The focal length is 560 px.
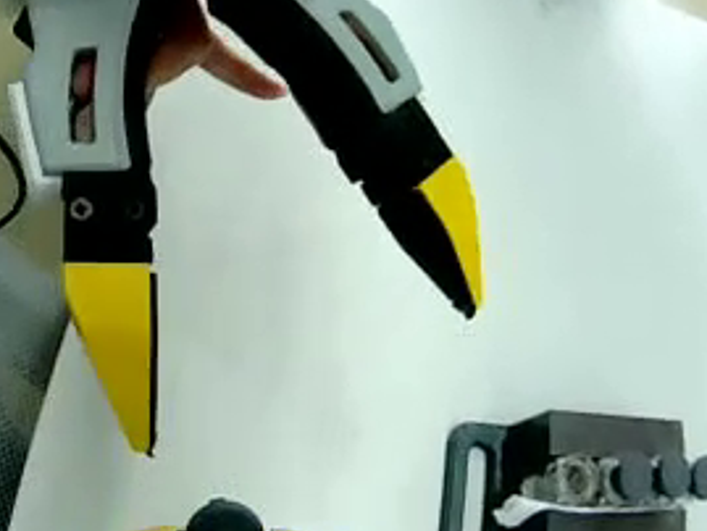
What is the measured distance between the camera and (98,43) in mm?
118

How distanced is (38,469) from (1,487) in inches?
1.71

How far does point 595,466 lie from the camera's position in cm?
20.0

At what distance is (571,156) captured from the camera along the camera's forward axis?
1.179 feet

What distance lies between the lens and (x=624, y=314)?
0.299 meters

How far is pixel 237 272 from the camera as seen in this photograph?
267mm

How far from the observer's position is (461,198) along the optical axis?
0.175 metres

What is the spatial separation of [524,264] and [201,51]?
0.206 m

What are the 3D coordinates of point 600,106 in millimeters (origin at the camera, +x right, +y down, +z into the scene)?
(202, -121, 400)

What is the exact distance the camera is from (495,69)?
395mm

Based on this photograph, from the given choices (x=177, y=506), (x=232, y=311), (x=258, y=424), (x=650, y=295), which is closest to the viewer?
(x=177, y=506)

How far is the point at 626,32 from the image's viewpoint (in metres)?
0.485

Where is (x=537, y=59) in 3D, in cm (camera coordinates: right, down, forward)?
(15.7, -16.2, 41.5)

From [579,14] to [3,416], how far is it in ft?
1.868

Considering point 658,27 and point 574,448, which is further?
point 658,27

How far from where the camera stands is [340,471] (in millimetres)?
226

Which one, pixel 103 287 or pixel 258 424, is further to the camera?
pixel 258 424

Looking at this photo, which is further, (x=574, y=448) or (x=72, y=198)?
(x=574, y=448)

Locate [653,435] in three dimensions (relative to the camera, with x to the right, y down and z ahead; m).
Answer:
(0.139, 0.072, 0.217)

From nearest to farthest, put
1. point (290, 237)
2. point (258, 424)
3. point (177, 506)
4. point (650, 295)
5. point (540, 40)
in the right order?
point (177, 506) → point (258, 424) → point (290, 237) → point (650, 295) → point (540, 40)

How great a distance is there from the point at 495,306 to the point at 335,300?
85 mm

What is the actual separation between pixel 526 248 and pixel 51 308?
0.256m
